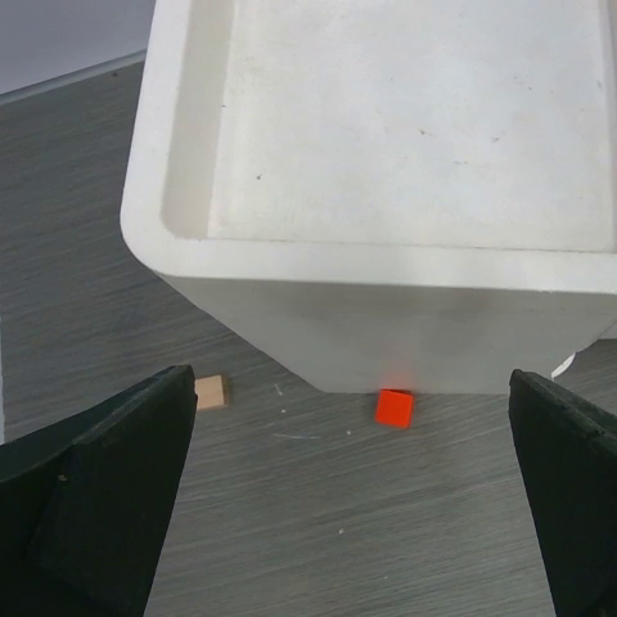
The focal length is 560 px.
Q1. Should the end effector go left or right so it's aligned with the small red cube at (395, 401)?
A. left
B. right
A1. B

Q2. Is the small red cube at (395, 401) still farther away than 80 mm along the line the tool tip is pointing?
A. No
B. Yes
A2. B

